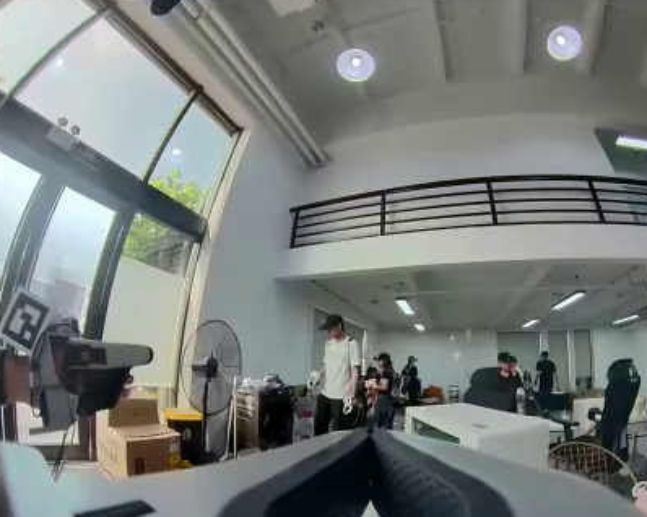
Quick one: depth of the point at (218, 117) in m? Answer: 3.77 meters
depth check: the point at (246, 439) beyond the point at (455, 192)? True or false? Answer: False
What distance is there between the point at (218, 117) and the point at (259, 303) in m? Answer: 3.01 meters
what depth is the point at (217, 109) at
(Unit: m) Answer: 3.67 meters
